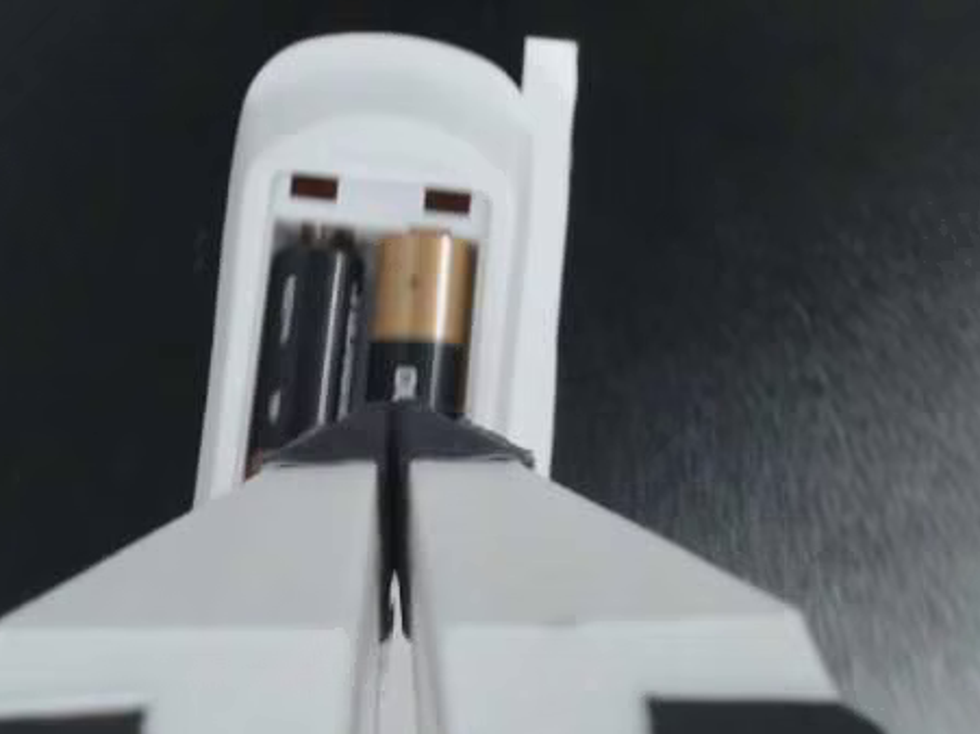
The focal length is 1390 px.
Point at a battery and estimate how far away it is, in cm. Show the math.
Location: (316, 270)
Edge pixels: (261, 347), (350, 358)
Size in the image = √((350 − 261)² + (358 − 347)²) = 90 px
True size ≈ 1.4 cm
Distance = focal length × true size / size in the image = 1390 × 1.4 / 90 = 21.6 cm
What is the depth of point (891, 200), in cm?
23.3
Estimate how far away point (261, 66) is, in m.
0.233
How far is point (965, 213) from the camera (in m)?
0.233
